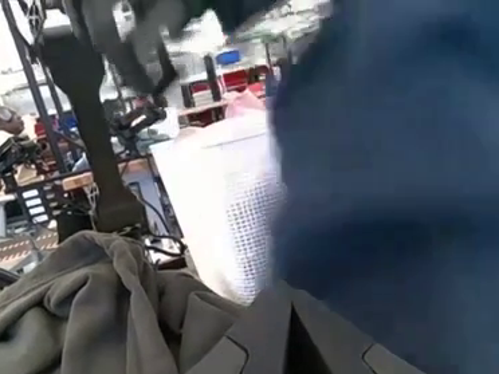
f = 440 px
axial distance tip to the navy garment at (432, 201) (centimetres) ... 6
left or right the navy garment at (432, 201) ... right
